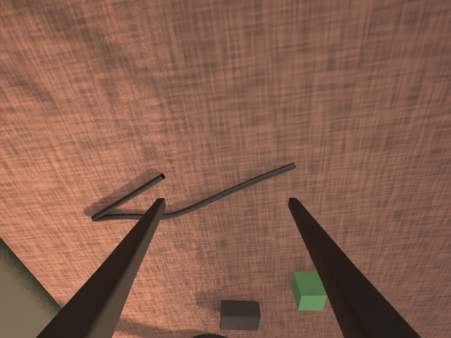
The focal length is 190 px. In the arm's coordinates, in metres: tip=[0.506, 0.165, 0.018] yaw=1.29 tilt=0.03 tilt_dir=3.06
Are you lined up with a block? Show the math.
Block: pixel (308, 291)
Where the gripper would land: (227, 169)
Gap right in the image ~ 0.096 m
Gap up in the image ~ -0.149 m
Image right, in the arm's axes = (cos(yaw), sin(yaw)) = (cos(1.29), sin(1.29)) = (0.277, 0.961)
Image up, in the arm's axes = (-sin(yaw), cos(yaw)) = (-0.961, 0.277)
Move = gap right * image right + gap up * image up = 0.096 * (0.277, 0.961) + (-0.149) * (-0.961, 0.277) = (0.170, 0.051) m
Goal = tip + move = (0.506, 0.165) + (0.170, 0.051) = (0.676, 0.216) m
Length of the move = sqrt(0.170**2 + 0.051**2) = 0.177 m
Lined up (within 0.02 m)? 0.177 >= 0.02, so no
